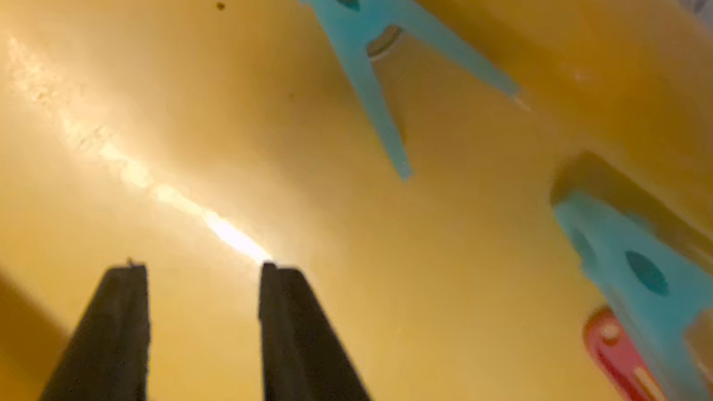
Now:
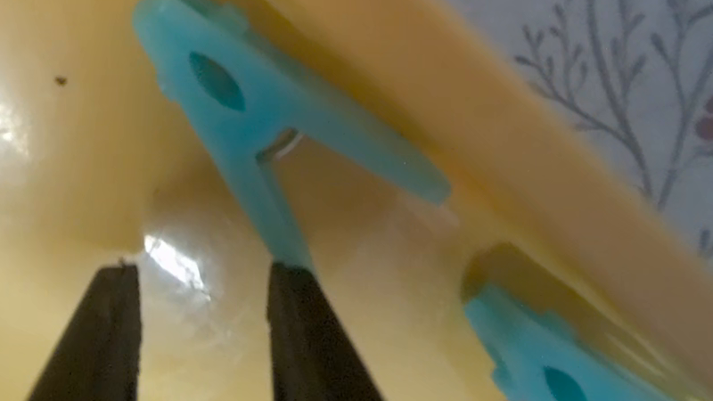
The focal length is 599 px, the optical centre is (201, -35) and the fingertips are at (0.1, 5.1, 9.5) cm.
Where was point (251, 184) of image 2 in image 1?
[368, 76]
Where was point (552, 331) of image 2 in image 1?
[636, 226]
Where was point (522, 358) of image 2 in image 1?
[609, 247]
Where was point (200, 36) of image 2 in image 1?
out of view
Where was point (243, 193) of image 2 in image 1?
[361, 85]
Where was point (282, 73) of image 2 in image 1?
out of view
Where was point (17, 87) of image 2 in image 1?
[187, 13]
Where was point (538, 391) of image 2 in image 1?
[624, 274]
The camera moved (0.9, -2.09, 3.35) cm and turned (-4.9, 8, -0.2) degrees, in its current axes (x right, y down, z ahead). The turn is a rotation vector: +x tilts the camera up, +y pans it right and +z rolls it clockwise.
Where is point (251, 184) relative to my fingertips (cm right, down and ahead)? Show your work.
In image 1: (368, 76)
Lens distortion: small
Without the rotation = (368, 76) rotated by (4.9, -8, 0.2) degrees = (279, 22)
Shift in y = 22 - 184 = -162 px
Pixels from centre = 22 - (-35) = 57 px
Depth = (focal length * move down - pixels from centre * move ahead) / shift = (599 * (-2.09) - 57 * 3.35) / (-162) = (-1251.91 - 190.95) / (-162) = -1442.86 / (-162) = 8.9 cm
Right of the camera ~ 0.8 cm
Down from the camera ~ 3.0 cm
Offset = (right, down, depth) - fingertips = (0.8, 3.0, 8.9) - (0.1, 5.1, 9.5) = (0.7, -2.1, -0.6) cm
Would the fingertips close on that exact spot? no
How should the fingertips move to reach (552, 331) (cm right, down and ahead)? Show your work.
In image 1: (636, 226)
Lens distortion: small
Without the rotation = (636, 226) rotated by (4.9, -8, 0.2) degrees = (508, 150)
Shift in y = 150 - 331 = -181 px
Pixels from centre = 150 - (-35) = 185 px
Depth = (focal length * move down - pixels from centre * move ahead) / shift = (599 * (-2.09) - 185 * 3.35) / (-181) = (-1251.91 - 619.75) / (-181) = -1871.66 / (-181) = 10.3 cm
Right of the camera ~ 6.1 cm
Down from the camera ~ 5.9 cm
Offset = (right, down, depth) - fingertips = (6.1, 5.9, 10.3) - (0.1, 5.1, 9.5) = (6.0, 0.8, 0.8) cm
Would the fingertips close on that exact spot? no
